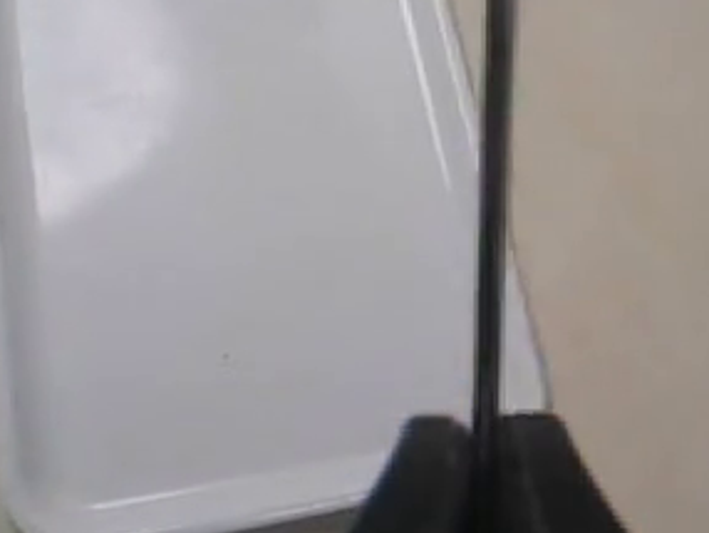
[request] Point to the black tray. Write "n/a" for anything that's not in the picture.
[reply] n/a
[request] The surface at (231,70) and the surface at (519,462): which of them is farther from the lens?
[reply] The surface at (231,70).
